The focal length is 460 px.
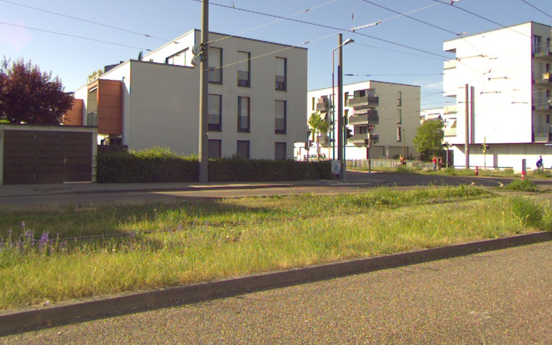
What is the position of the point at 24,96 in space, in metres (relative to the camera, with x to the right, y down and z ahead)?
(-14.15, -4.10, 24.40)

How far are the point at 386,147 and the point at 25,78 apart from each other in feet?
210

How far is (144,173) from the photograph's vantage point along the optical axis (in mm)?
22477

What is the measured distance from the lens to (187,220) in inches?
386

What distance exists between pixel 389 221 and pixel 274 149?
24255mm

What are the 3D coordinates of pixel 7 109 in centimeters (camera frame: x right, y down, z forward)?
(-1506, -334, 2421)

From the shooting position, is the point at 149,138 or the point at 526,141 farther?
the point at 526,141

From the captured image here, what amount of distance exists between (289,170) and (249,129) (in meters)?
4.70

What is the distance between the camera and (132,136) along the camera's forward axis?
2595cm

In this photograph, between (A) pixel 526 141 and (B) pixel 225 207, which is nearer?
(B) pixel 225 207

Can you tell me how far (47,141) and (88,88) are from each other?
9.13m

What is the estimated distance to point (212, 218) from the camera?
10124 millimetres

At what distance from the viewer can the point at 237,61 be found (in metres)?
30.7

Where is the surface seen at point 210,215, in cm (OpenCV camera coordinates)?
(-148, 92, 1028)

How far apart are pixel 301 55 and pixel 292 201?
22.6 metres

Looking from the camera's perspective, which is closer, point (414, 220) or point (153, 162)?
point (414, 220)

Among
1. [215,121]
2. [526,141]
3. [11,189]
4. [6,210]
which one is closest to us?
[6,210]

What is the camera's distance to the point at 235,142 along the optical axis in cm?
3063

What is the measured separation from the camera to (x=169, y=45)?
3108cm

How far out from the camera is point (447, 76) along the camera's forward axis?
64647 mm

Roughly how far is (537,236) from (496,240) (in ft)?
3.52

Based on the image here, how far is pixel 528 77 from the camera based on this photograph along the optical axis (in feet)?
186

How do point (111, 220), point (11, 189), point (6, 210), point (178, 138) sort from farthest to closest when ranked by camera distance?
point (178, 138)
point (11, 189)
point (6, 210)
point (111, 220)
